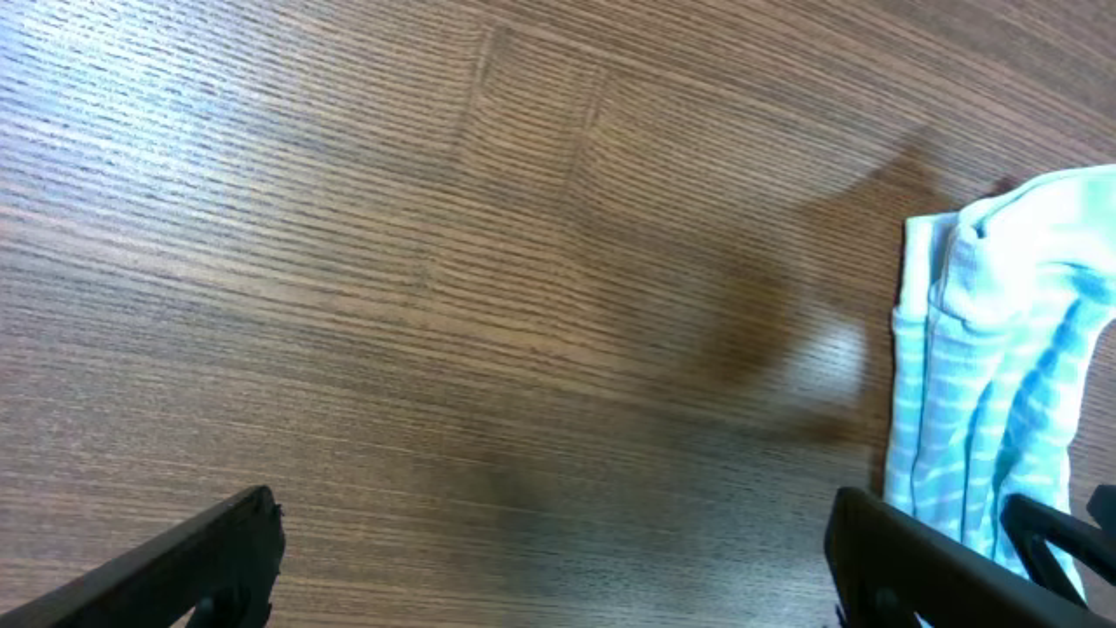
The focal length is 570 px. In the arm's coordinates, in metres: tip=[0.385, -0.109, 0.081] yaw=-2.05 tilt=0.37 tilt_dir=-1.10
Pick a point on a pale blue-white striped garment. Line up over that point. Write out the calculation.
Pale blue-white striped garment: pixel (1005, 311)
Where the gripper would land: (493, 374)
Gap right in the picture: about 0.181 m
Gap up in the picture: about 0.020 m
Picture right, in the arm's axes = (cos(yaw), sin(yaw)) = (cos(-2.05), sin(-2.05)) = (-0.461, -0.887)
Picture up, in the arm's axes = (-sin(yaw), cos(yaw)) = (0.887, -0.461)
Move = gap right * picture right + gap up * picture up = 0.181 * (-0.461, -0.887) + 0.020 * (0.887, -0.461) = (-0.066, -0.170) m
Target = tip + move = (0.385, -0.109) + (-0.066, -0.170) = (0.319, -0.279) m
Distance to move = sqrt((-0.066)^2 + (-0.170)^2) = 0.182 m
Lined up before the move (within 0.02 m)? 0.182 >= 0.02, so no
